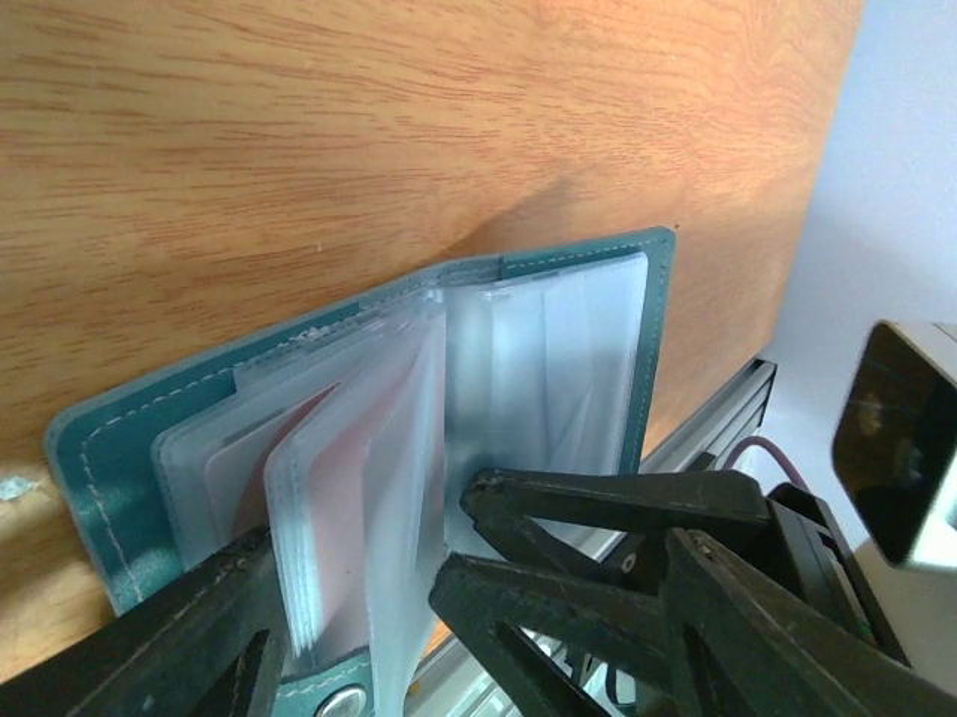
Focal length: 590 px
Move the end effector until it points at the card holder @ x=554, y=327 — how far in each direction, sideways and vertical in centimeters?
Approximately 1.9 cm right and 1.3 cm up.

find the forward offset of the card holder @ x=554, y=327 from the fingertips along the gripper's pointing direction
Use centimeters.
6.6 cm from the fingertips.

